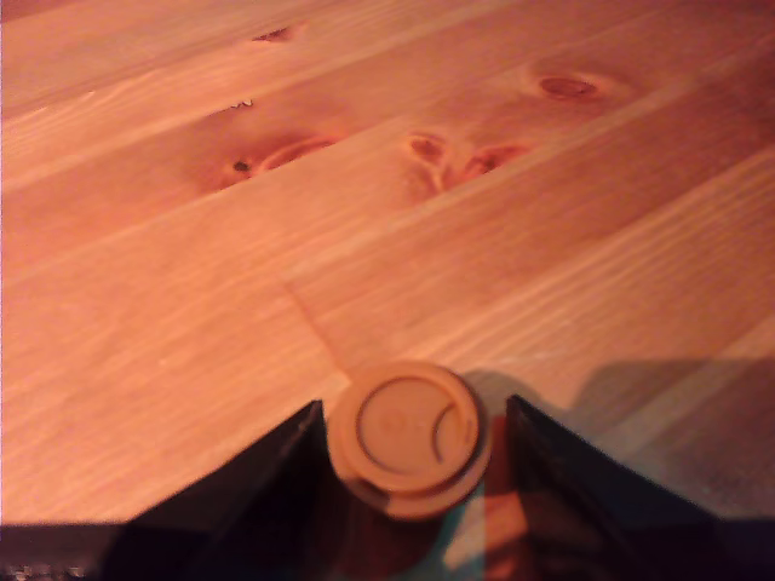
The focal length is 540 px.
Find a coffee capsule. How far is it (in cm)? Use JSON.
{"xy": [411, 438], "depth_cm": 10.2}
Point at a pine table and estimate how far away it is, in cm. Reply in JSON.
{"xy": [363, 182], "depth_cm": 19.3}
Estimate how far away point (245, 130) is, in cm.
21.5
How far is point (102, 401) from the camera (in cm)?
14.4
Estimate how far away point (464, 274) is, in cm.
16.6
